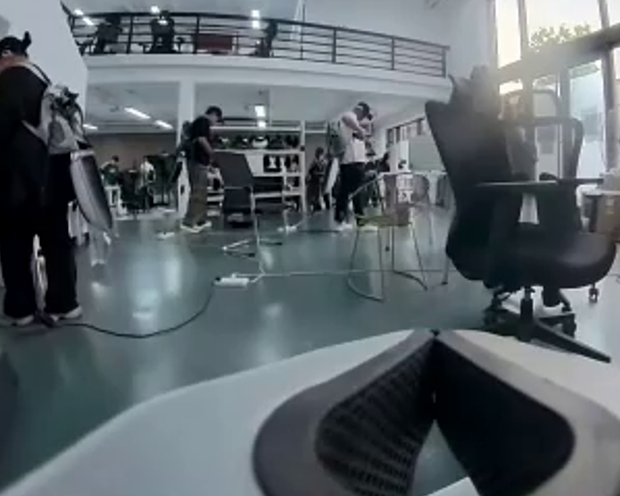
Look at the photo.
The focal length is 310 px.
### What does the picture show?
It shows a large workshop-like room with people standing, office chairs, cables on the floor and a gripper in the foreground.

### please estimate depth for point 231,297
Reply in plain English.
Close to 210 centimeters.

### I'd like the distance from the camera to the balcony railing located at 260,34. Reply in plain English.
Around 520 centimeters.

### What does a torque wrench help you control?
How tightly a bolt or nut is fastened.

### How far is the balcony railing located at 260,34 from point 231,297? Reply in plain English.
The distance is about 522 centimeters.

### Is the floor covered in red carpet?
No, it's a shiny grey-green floor.

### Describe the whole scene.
This is a bright, open indoor workspace with a shiny grey-green floor, chairs, shelves and an upper level behind a dark railing. Several people are standing around the room, and cables run across the floor. A black office chair stands on the right near tall windows, and the dark jaws of a gripper are at the bottom.

